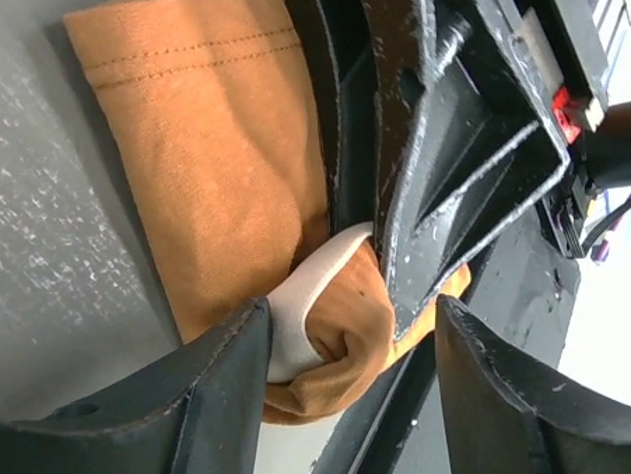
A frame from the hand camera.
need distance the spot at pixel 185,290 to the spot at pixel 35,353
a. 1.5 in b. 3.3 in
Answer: a.
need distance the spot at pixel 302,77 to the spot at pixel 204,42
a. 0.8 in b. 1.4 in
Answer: b.
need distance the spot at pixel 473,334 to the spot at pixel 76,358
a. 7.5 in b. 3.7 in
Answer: b.
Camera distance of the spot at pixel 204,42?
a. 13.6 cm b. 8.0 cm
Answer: a.
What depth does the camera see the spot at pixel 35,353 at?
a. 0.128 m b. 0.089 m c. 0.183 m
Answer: a.
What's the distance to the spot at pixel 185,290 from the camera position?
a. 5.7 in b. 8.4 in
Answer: a.
